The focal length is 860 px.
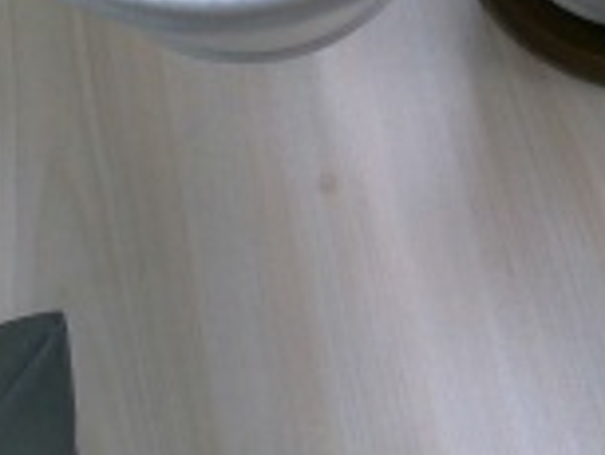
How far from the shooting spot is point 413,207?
249 millimetres

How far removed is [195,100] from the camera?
26.8cm

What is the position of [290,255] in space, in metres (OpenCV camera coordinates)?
(-0.003, 0.008, 0.247)

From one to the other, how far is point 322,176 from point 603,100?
0.086m

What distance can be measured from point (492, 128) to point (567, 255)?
0.044 m

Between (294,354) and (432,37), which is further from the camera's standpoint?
(432,37)

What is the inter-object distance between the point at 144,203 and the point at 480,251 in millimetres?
99

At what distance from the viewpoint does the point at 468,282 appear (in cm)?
24.0

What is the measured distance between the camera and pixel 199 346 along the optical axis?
24.0 cm

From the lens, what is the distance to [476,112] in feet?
0.845

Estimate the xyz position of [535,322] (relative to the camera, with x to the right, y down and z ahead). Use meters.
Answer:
(0.064, 0.026, 0.234)

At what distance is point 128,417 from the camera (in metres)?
0.235

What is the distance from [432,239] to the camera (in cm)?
24.5

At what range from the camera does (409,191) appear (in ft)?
0.822

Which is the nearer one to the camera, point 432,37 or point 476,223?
point 476,223

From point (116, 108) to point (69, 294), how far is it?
0.197ft

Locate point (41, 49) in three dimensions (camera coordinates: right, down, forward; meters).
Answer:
(-0.082, -0.056, 0.278)

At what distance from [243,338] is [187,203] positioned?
0.044 m

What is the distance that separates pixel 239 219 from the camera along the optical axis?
0.252m
